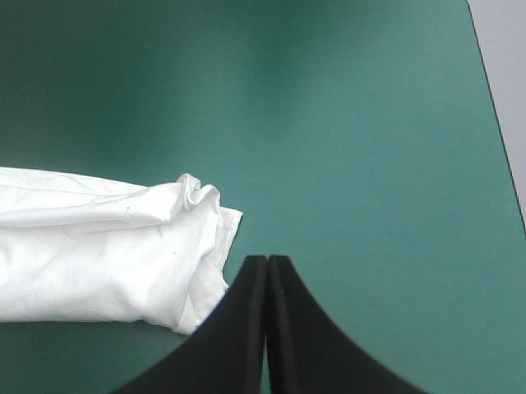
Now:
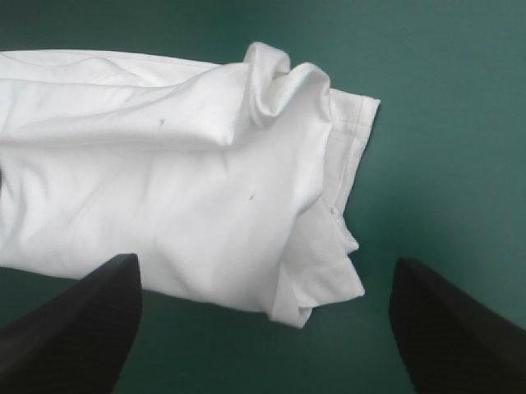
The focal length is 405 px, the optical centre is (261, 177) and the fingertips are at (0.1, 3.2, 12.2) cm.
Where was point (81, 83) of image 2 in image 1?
[55, 190]
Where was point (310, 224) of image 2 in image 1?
[204, 273]
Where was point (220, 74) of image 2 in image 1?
[163, 187]
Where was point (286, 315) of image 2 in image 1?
[187, 325]
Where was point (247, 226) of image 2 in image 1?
[169, 270]
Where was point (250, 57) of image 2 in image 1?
[182, 180]
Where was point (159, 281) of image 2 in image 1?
[107, 305]
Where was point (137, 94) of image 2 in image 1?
[100, 198]
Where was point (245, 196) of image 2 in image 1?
[170, 251]
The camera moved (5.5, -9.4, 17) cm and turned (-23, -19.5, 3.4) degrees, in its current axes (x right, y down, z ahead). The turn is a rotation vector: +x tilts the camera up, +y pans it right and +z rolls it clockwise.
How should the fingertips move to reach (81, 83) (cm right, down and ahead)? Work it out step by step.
Same point in image 1: (55, 190)
Lens distortion: small
With the camera's turn undone = (55, 190) rotated by (23, 19.5, -3.4) degrees = (198, 35)
Disparity in x = 198 - 81 = 117 px
Pixels from centre = 198 - 261 = -63 px
Depth = (focal length * move right - pixels from centre * move ahead) / disparity = (405 * 5.5 - (-63) * 17) / 117 = (2227.5 - (-1071)) / 117 = 3298.5 / 117 = 28.2 cm
Right of the camera = (x - centre x) * depth / focal length = (81 - 261) * 28.2 / 405 = -12.5 cm
Down from the camera = (y - centre y) * depth / focal length = (83 - 177) * 28.2 / 405 = -6.5 cm
Offset = (right, down, depth) - fingertips = (-12.5, -6.5, 28.2) - (0.1, 3.2, 12.2) = (-12.6, -9.7, 16.0) cm
Would the fingertips close on that exact spot? no
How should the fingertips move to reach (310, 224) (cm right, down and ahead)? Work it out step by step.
Same point in image 1: (204, 273)
Lens distortion: small
With the camera's turn undone = (204, 273) rotated by (23, 19.5, -3.4) degrees = (346, 106)
Disparity in y = 106 - 224 = -118 px
Pixels from centre = 106 - 177 = -71 px
Depth = (focal length * move down - pixels from centre * move ahead) / disparity = (405 * (-9.4) - (-71) * 17) / (-118) = (-3807 - (-1207)) / (-118) = -2600 / (-118) = 22.0 cm
Right of the camera = (x - centre x) * depth / focal length = (310 - 261) * 22.0 / 405 = 2.7 cm
Down from the camera = (y - centre y) * depth / focal length = (224 - 177) * 22.0 / 405 = 2.6 cm
Offset = (right, down, depth) - fingertips = (2.7, 2.6, 22.0) - (0.1, 3.2, 12.2) = (2.6, -0.6, 9.8) cm
Would the fingertips close on that exact spot? no
